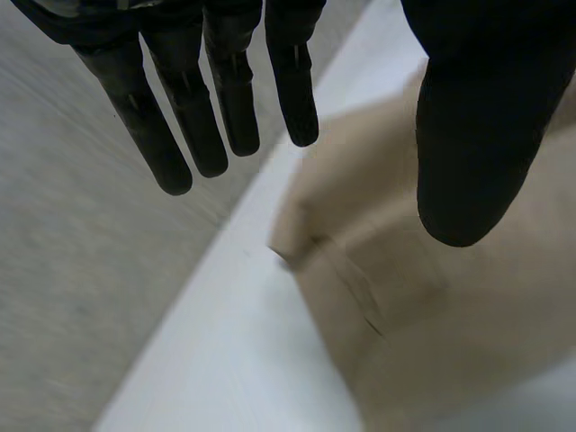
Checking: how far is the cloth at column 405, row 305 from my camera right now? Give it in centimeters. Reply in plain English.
That's 19.2 cm.
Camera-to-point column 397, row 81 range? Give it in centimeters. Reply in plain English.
Approximately 38.8 cm.
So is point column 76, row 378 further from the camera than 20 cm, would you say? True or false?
True.
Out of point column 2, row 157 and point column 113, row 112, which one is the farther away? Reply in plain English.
Point column 113, row 112 is farther.
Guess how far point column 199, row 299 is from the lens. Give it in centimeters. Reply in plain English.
44.8 cm.
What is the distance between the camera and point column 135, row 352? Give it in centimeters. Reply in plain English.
About 48.3 cm.
